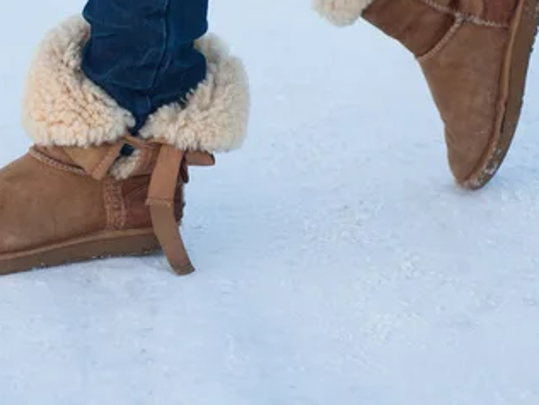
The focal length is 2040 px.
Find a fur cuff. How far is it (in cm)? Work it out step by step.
Location: (108, 122)
Opposite edges: (26, 91), (248, 110)
Span in the image = √((248 - 26)² + (110 - 91)²) = 223 px
Actual span ≈ 20.3 cm
Depth = focal length · actual span / span in the image = 2040 · 20.3 / 223 = 185.7 cm
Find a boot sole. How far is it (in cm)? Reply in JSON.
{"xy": [31, 257], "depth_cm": 188.5}
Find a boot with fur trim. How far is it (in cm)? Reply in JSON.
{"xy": [86, 171], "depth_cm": 188.9}
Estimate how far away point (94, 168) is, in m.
1.870
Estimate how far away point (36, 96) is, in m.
1.874
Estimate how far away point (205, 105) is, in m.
1.870
